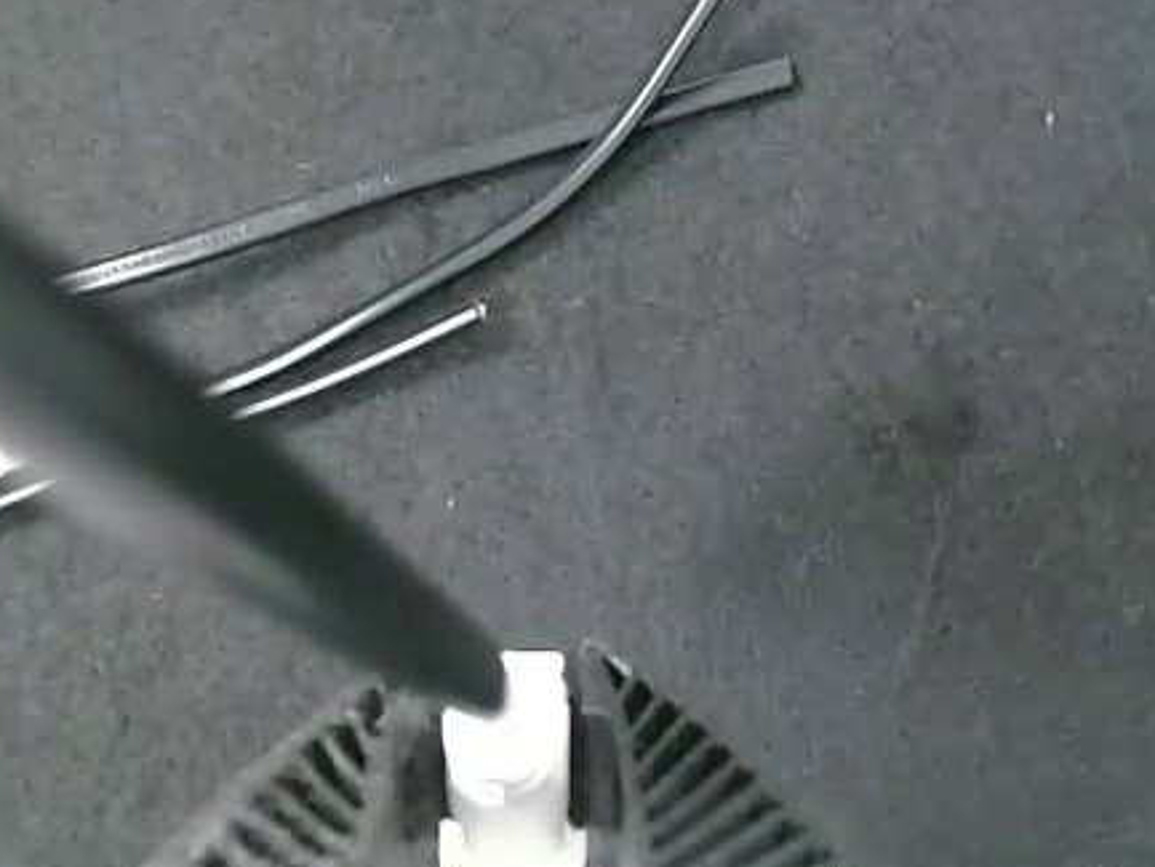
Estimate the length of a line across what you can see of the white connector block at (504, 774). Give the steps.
Actual size: about 1.2 cm
Opposite edges: (446, 774), (569, 774)
Size in pixels = 569 - 446 = 123 px
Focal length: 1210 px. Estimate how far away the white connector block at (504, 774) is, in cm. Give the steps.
Depth = focal length * actual size / size in pixels = 1210 * 1.2 / 123 = 11.8 cm
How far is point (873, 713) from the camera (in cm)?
17.5
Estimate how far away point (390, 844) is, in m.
0.101
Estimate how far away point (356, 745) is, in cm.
11.3
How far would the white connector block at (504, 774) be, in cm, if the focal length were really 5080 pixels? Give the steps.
Depth = focal length * actual size / size in pixels = 5080 * 1.2 / 123 = 49.6 cm
